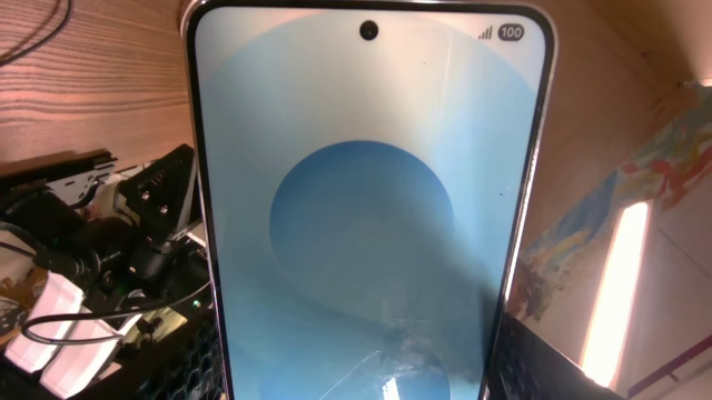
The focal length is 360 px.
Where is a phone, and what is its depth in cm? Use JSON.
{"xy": [369, 100], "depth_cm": 7.1}
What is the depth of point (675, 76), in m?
0.72
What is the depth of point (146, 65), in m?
0.49
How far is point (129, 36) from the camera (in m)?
0.43
